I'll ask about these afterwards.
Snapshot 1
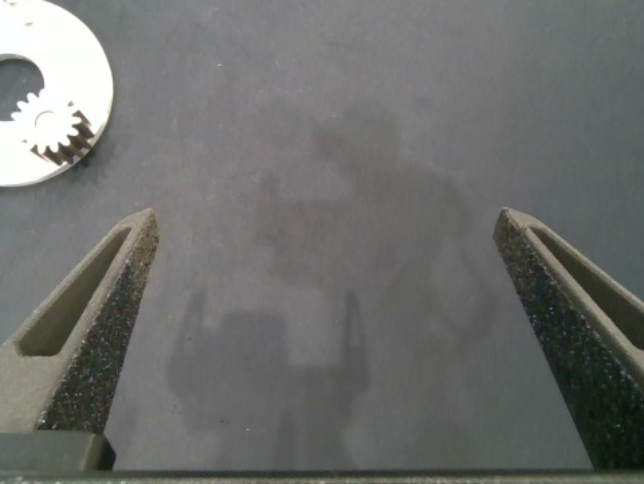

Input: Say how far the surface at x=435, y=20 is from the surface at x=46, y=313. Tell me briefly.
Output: My estimate is 35.4 centimetres.
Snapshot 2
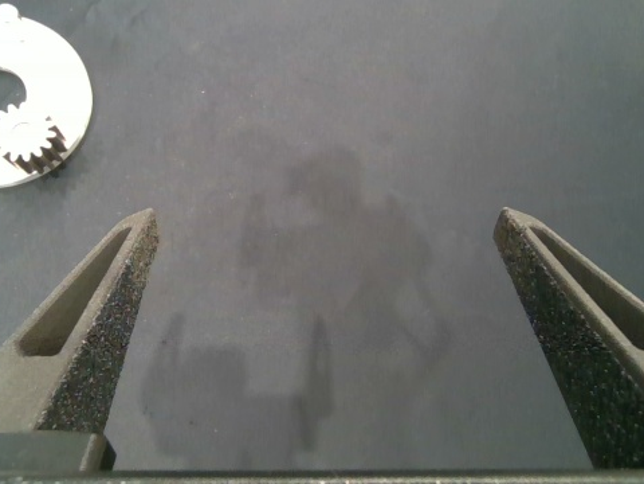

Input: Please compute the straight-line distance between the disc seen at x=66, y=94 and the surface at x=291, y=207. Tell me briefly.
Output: roughly 18.9 centimetres
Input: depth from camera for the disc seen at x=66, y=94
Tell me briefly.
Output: Around 31.0 centimetres.
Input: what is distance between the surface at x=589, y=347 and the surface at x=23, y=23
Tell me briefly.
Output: That's roughly 40.2 centimetres.
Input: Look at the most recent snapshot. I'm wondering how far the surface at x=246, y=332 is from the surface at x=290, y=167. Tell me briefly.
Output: About 13.3 centimetres, straight-line.
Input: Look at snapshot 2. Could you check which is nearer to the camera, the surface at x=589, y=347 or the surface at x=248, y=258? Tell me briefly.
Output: Pretty sure it's the surface at x=589, y=347.
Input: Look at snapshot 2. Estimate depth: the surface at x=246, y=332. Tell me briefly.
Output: 31.0 centimetres, roughly.
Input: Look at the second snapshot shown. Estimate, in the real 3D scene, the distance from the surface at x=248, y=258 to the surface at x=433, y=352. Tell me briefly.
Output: ~15.8 centimetres
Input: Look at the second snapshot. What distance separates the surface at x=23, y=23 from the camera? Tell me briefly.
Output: The surface at x=23, y=23 sits about 31.1 centimetres away.
